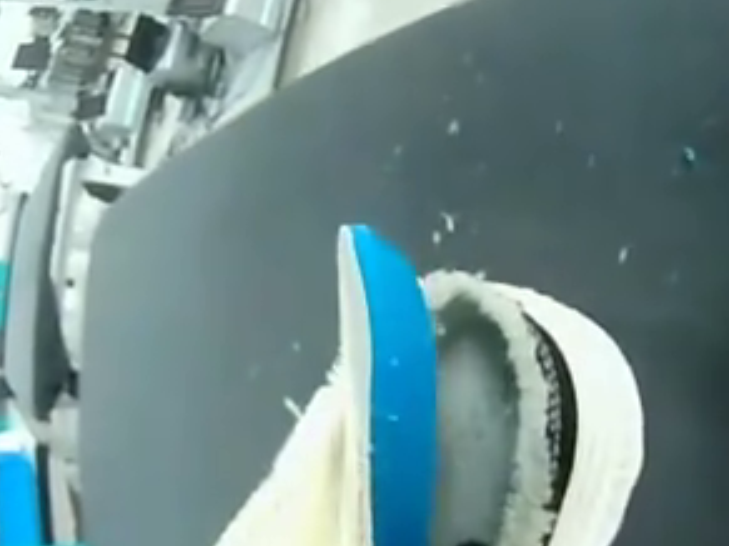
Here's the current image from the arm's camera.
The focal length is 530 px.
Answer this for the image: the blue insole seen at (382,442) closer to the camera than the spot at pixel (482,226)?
Yes
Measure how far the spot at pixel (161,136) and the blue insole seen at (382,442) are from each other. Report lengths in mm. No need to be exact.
Roughly 2868 millimeters
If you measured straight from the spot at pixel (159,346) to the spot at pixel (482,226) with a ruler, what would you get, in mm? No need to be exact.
Roughly 283 millimeters
